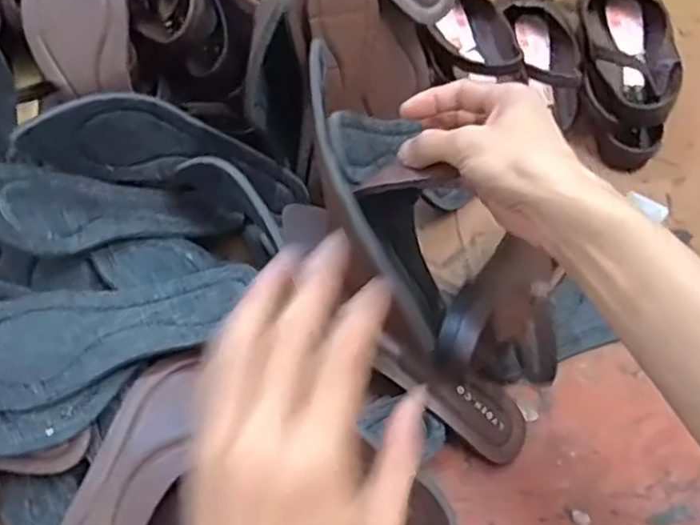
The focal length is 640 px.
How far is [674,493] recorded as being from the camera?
492mm

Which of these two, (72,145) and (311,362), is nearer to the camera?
(311,362)

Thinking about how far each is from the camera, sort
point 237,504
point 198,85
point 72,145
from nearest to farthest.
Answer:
1. point 237,504
2. point 72,145
3. point 198,85

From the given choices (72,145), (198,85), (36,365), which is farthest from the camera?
(198,85)

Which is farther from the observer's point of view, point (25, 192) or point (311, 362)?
point (25, 192)

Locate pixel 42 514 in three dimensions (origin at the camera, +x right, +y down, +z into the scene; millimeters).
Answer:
(-224, 183, 450)

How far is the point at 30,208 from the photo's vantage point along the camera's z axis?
0.49 meters

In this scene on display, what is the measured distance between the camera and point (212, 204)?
23.37 inches

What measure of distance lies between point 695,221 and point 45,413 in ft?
2.00

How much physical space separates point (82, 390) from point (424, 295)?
0.27 m

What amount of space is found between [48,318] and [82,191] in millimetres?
117

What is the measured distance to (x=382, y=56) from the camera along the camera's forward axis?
0.59m

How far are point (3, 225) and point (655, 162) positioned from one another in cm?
61.7

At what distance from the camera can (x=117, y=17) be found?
0.50 meters

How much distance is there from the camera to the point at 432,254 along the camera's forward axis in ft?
2.01

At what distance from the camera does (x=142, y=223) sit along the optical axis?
1.785 feet

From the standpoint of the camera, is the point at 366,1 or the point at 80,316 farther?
the point at 366,1

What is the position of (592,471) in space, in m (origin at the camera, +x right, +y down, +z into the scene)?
(0.185, 0.161, 0.495)

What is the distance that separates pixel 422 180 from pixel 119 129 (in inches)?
10.23

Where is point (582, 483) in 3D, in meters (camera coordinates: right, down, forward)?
(0.175, 0.169, 0.490)

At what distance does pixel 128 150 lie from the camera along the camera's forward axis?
0.54 metres

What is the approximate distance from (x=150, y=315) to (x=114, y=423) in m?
0.08

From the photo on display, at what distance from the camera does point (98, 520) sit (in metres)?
0.41
